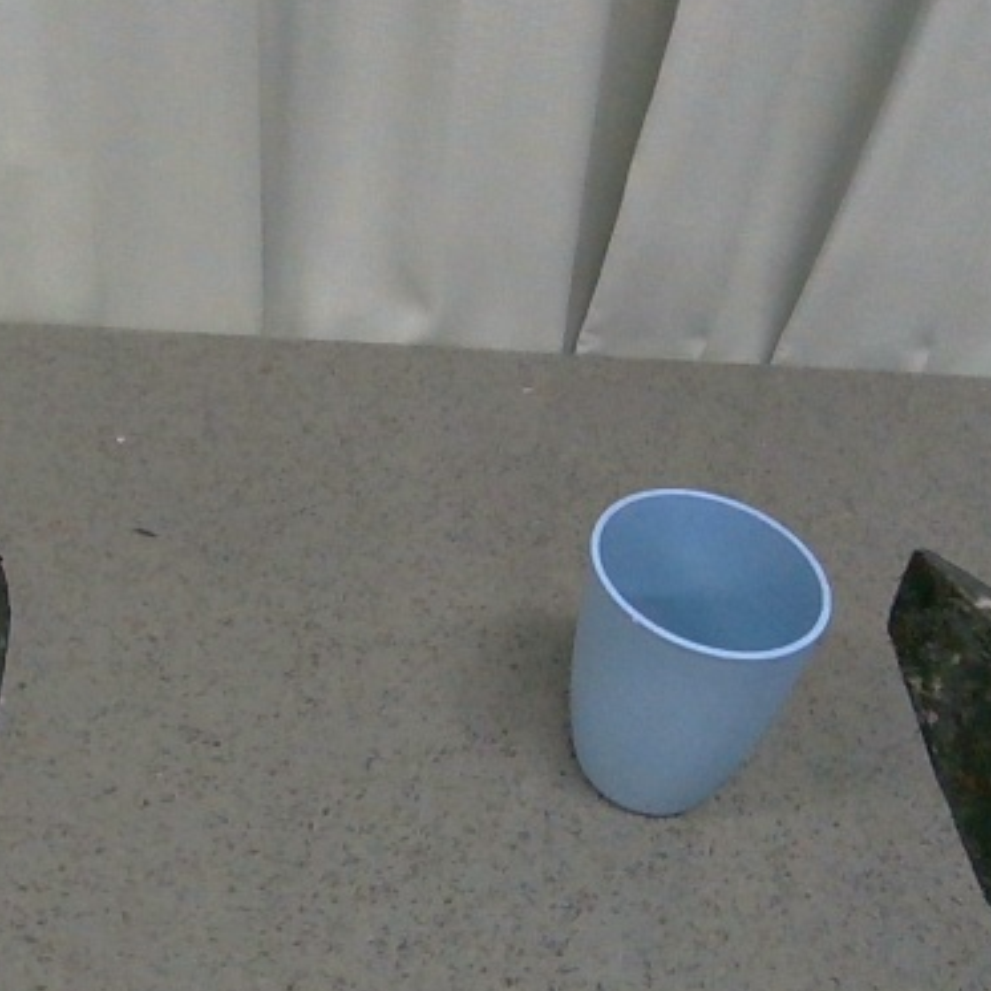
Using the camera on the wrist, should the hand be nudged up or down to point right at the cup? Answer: down
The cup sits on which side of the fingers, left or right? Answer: right
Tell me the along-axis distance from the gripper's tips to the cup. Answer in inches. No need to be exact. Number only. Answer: 6
